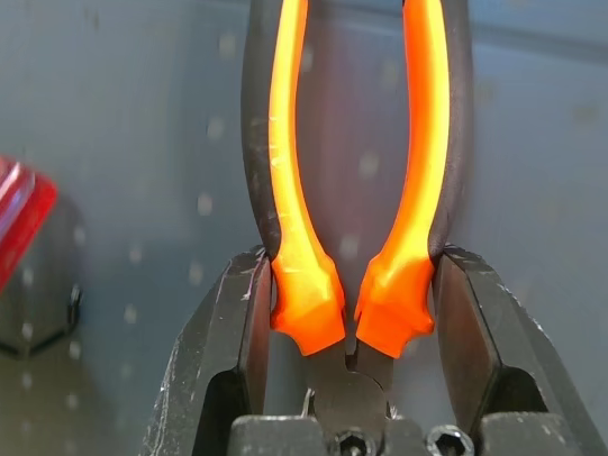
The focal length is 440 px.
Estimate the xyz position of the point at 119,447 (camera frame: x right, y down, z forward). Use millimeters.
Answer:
(-76, 90, 181)

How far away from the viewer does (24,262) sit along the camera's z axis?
0.177 m

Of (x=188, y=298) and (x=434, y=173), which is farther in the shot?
(x=188, y=298)

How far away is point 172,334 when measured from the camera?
16.1cm

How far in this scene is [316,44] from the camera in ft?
0.412

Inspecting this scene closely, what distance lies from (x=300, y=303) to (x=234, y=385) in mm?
39

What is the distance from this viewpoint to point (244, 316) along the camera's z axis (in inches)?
3.93

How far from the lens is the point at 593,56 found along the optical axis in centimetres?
10.4

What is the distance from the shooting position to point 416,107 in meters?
0.118

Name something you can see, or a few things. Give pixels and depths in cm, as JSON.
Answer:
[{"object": "pliers", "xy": [424, 178], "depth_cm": 11.8}]

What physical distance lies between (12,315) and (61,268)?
3.7 cm

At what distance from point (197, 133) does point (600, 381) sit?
138mm

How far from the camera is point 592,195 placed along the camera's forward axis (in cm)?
10.9

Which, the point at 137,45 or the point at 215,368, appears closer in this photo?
the point at 215,368

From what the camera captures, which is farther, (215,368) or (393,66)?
(393,66)

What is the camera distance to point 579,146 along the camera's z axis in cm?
10.8

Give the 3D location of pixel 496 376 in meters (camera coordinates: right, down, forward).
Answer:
(0.038, 0.030, 0.086)

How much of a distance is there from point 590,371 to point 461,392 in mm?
43
